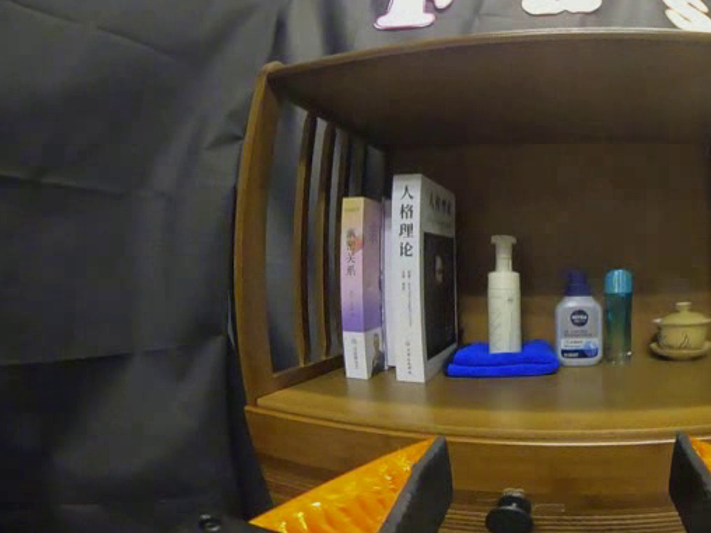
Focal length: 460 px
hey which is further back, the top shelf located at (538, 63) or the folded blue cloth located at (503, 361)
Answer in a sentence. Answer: It would be the folded blue cloth.
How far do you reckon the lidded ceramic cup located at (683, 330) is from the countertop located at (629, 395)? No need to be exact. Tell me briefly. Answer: roughly 17 cm
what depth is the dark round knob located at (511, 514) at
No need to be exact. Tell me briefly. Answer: 30 cm.
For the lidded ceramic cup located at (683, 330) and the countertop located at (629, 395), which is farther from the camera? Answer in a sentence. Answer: My answer is the lidded ceramic cup.
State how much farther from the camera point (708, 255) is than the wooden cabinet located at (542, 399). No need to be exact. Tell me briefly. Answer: Close to 12 cm.
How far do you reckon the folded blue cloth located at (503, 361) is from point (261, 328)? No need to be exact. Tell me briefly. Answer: Estimated: 28 cm.
